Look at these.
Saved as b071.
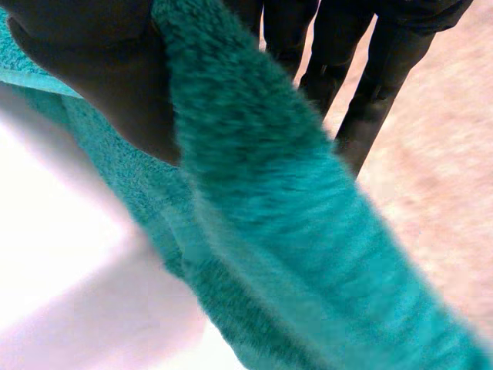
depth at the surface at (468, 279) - 23.8 inches
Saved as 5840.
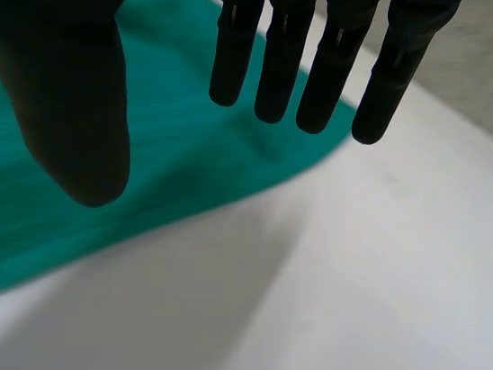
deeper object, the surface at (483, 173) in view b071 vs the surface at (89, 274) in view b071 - the surface at (483, 173) in view b071
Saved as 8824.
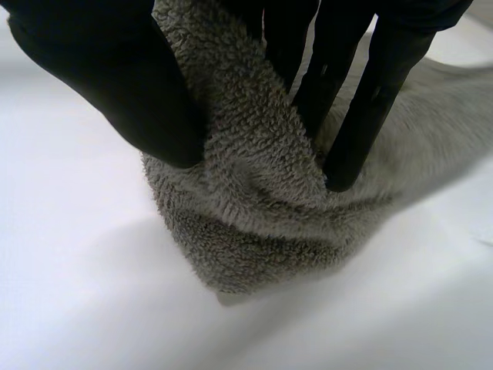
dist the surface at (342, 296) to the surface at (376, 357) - 1.1 inches
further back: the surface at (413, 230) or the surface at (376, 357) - the surface at (413, 230)
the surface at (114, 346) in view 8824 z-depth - 5.2 inches
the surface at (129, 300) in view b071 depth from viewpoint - 10.2 inches
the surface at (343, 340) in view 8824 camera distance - 5.5 inches
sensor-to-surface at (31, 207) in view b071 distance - 9.8 inches
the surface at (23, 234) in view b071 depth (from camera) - 9.2 inches
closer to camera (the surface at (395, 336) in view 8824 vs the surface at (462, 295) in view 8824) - the surface at (395, 336) in view 8824
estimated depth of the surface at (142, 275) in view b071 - 10.9 inches
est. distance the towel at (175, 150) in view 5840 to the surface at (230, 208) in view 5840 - 2.3 inches
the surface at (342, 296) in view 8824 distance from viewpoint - 6.0 inches
